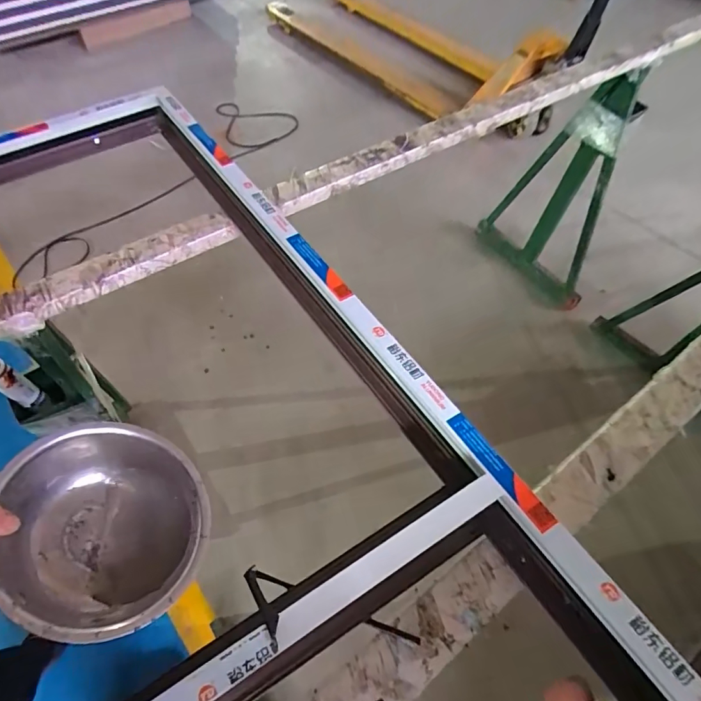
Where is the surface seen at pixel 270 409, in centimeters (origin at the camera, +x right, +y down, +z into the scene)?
(-28.2, 20.6, 151.1)

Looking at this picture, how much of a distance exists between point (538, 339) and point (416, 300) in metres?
0.496

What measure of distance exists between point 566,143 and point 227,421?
147.2cm

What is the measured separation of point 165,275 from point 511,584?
4.918 ft

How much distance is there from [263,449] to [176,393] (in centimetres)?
37.5

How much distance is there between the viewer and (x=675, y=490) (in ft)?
4.928

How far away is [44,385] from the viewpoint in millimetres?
884

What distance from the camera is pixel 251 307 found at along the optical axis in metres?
1.711

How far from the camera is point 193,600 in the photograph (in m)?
1.095

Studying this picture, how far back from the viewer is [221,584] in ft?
3.704

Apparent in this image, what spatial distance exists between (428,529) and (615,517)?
1.236 meters

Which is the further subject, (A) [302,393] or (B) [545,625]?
(A) [302,393]

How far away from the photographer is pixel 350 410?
59.44 inches

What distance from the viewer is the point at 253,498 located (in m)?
1.311

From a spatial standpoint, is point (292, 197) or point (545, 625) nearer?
point (292, 197)

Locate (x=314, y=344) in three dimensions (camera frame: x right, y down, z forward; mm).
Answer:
(-138, -18, 1624)

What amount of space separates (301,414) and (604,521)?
3.251ft

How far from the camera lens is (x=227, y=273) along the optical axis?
5.338 feet

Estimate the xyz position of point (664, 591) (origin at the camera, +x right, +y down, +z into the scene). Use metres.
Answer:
(0.869, 0.676, 1.289)

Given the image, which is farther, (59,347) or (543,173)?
(543,173)

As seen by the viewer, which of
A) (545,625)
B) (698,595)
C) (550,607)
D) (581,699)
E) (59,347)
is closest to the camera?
(581,699)

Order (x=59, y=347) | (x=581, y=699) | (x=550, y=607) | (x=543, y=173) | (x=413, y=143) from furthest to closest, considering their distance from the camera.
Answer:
1. (x=543, y=173)
2. (x=413, y=143)
3. (x=59, y=347)
4. (x=550, y=607)
5. (x=581, y=699)

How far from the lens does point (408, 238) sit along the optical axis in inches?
70.54
